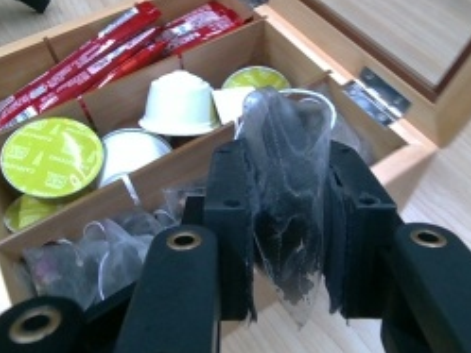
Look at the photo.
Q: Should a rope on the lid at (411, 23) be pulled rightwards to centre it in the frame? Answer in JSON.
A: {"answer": "no"}
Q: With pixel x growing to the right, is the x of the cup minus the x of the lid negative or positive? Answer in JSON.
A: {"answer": "negative"}
